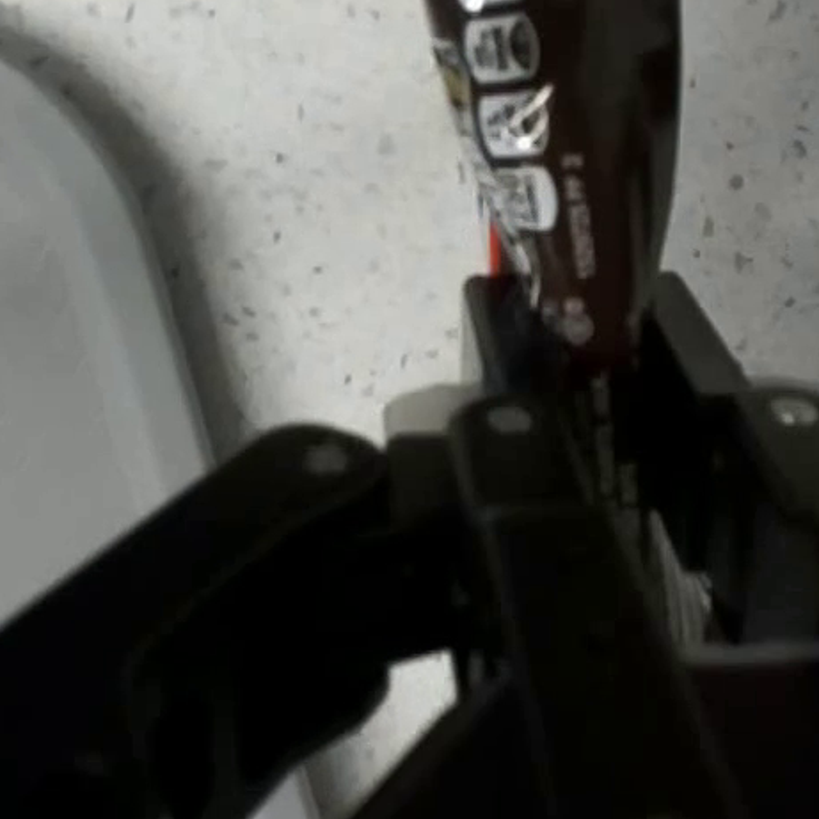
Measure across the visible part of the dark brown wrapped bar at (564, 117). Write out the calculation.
Physical size ~ 2.3 cm
Endpoints: (457, 125), (677, 109)
Apparent size = sqrt((677 - 457)**2 + (125 - 109)**2) = 221 px
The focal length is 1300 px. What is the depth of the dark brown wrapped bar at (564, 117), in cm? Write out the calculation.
Distance from the camera = focal length * physical size / apparent size = 1300 * 2.3 / 221 = 13.5 cm
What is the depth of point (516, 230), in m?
0.141
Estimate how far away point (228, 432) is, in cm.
25.0
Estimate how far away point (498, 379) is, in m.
0.139
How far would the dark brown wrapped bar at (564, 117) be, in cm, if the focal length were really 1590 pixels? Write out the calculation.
Distance from the camera = focal length * physical size / apparent size = 1590 * 2.3 / 221 = 16.5 cm
